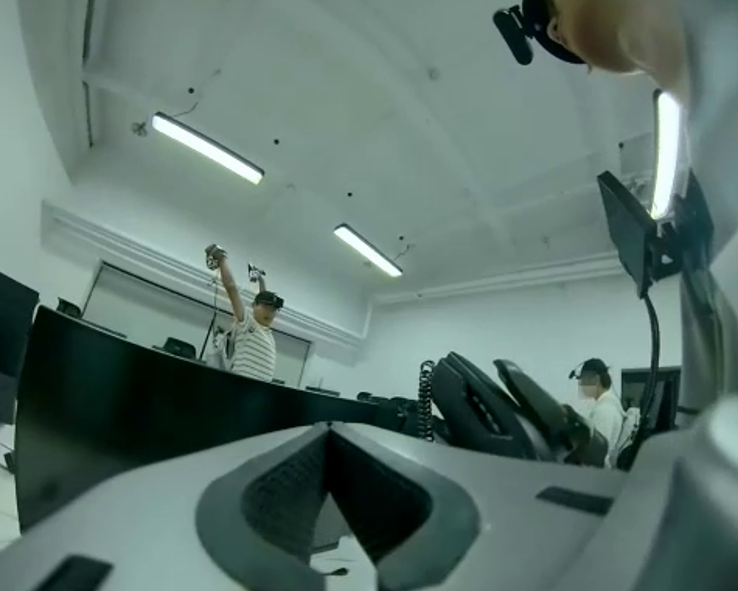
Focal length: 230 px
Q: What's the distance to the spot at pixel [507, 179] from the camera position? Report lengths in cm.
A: The camera is 229.9 cm from the spot at pixel [507, 179].
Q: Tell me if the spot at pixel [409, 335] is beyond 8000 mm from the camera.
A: Nope
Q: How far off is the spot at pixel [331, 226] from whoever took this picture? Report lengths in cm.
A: About 346.2 cm.
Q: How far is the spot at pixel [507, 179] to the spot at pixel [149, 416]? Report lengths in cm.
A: My estimate is 309.6 cm.
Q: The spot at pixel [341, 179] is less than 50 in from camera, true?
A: Nope
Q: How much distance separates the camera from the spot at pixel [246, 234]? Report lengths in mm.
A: It's roughly 3188 mm from the lens.
